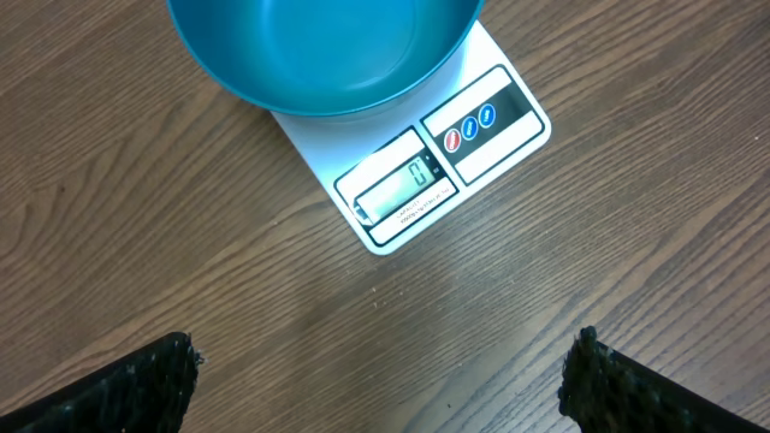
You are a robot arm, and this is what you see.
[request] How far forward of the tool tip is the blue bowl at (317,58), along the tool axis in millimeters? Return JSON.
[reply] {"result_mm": 213}
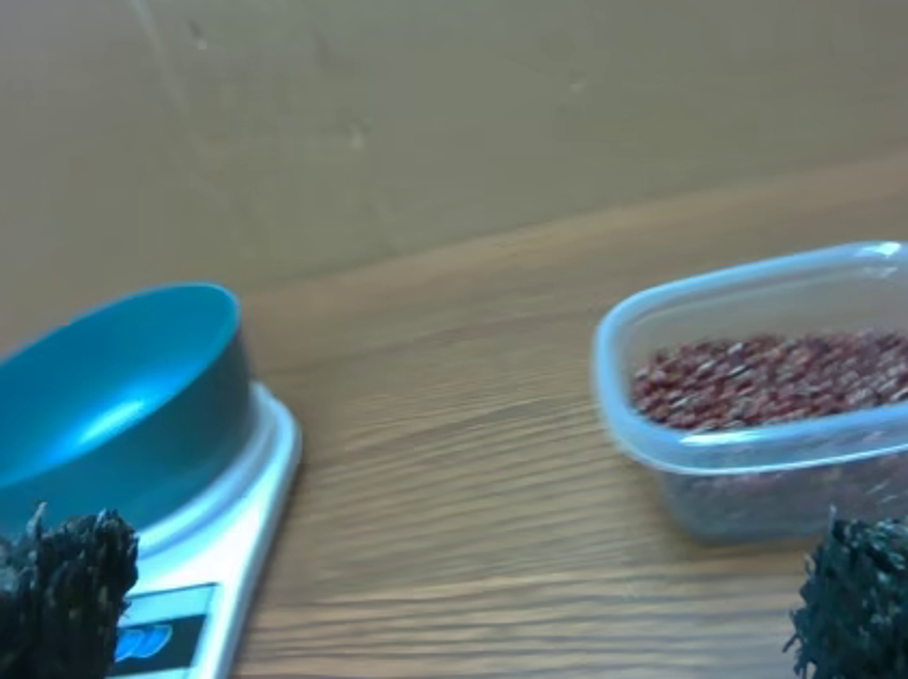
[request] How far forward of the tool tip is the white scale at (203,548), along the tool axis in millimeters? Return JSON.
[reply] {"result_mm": 184}
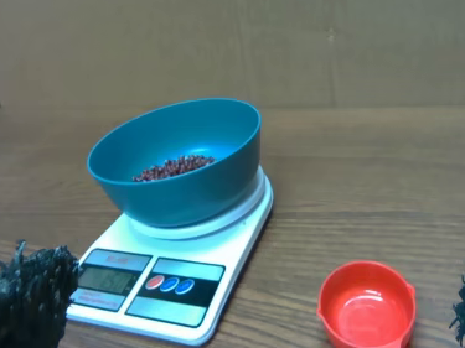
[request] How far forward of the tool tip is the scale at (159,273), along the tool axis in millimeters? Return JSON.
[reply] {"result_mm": 184}
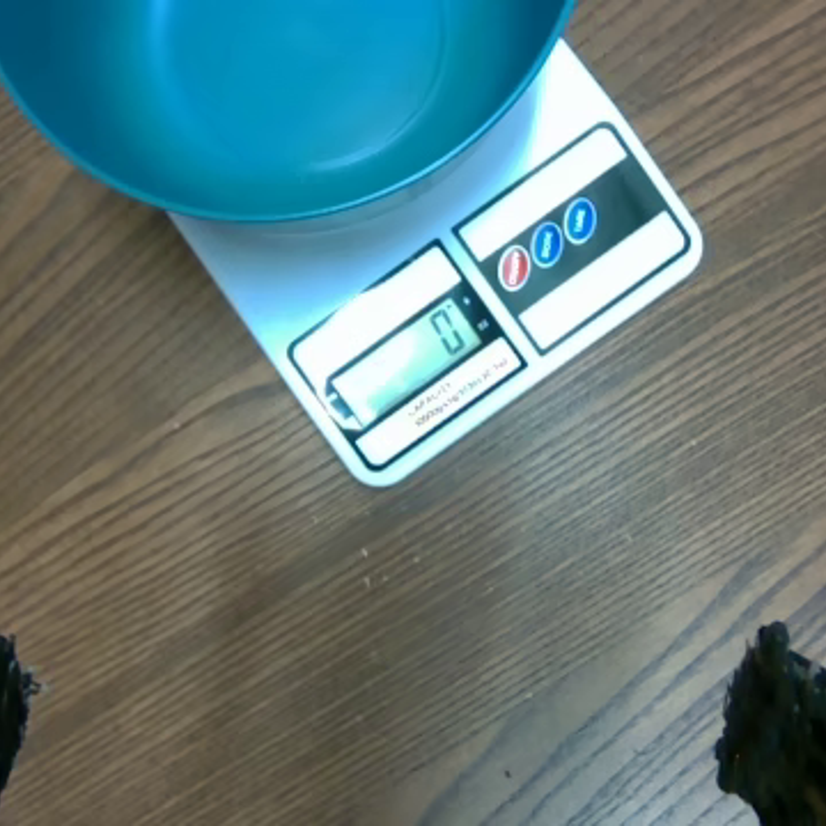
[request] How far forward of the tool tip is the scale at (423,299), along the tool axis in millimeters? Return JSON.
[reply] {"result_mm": 185}
